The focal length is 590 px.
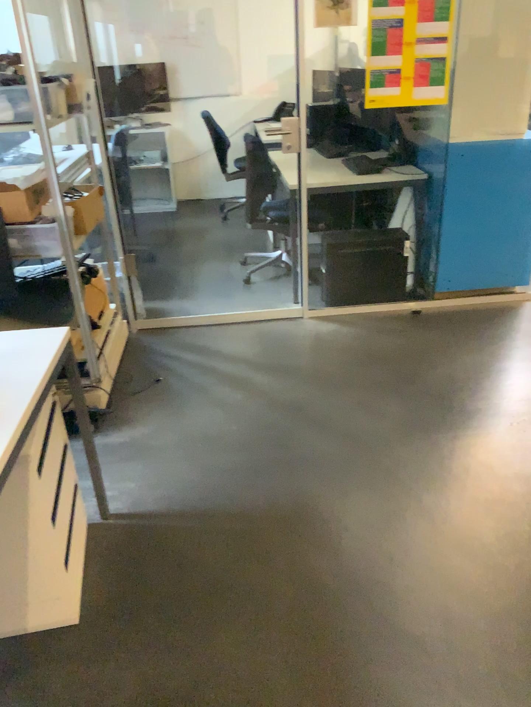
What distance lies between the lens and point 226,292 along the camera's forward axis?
12.8 feet

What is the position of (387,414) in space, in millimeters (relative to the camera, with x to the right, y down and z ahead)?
(529, 295, 2535)

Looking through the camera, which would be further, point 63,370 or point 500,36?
point 500,36

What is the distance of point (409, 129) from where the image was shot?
3553mm

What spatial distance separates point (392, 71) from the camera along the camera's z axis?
293 centimetres

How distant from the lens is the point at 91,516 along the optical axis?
2.05 meters

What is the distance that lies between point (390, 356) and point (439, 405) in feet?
1.60

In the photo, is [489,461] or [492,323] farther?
[492,323]

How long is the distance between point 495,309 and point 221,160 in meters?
1.95

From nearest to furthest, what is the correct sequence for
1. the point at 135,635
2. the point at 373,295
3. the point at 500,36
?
the point at 135,635, the point at 500,36, the point at 373,295

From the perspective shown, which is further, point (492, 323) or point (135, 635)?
point (492, 323)

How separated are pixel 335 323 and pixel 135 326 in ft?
3.75

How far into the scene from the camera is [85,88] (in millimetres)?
2521

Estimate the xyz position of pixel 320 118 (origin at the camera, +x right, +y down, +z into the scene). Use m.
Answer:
(0.41, -1.64, 4.25)

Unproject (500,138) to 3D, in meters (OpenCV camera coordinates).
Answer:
(1.27, -1.11, 3.15)

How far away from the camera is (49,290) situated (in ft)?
9.03

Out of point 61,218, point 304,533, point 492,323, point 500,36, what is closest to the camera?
point 304,533

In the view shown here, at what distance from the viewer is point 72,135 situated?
2537 mm

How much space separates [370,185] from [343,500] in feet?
6.95

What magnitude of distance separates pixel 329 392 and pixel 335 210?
1.87 metres

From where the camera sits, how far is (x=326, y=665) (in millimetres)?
1530

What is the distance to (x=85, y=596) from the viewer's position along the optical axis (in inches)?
68.9

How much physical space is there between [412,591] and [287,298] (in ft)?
7.45
